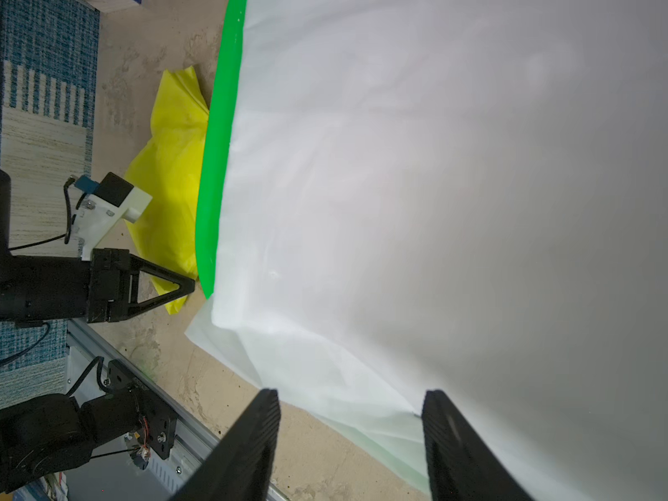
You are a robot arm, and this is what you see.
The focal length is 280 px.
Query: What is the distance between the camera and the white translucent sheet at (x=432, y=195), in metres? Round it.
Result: 0.11 metres
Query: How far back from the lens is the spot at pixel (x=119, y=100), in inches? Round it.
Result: 20 inches
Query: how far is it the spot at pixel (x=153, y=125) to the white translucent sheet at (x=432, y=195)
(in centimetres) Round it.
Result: 42 centimetres
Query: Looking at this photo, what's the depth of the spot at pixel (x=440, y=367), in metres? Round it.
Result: 0.11 metres
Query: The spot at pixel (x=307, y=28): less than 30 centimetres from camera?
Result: yes
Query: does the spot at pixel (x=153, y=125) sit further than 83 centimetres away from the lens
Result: no
